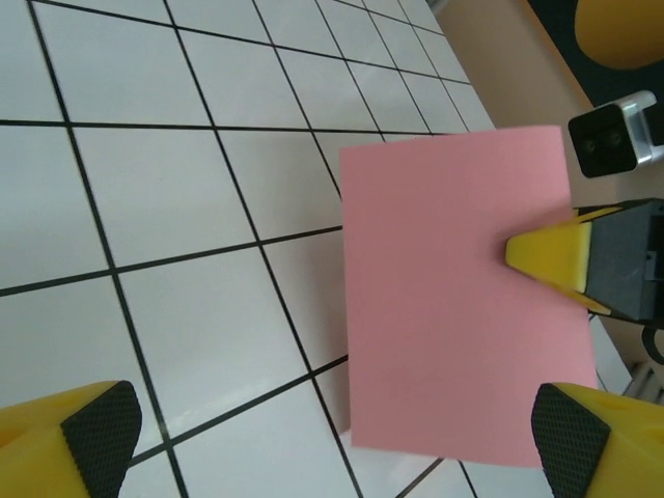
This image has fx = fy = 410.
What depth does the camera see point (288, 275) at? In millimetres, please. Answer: About 303 mm.
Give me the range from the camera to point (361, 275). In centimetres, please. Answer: About 25.4 cm.
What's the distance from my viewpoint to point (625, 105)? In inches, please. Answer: About 8.8 in.
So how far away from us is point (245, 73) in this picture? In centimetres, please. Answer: About 36.4 cm.
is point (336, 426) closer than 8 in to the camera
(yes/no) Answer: No.
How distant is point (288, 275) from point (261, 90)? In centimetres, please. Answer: About 17.7 cm.
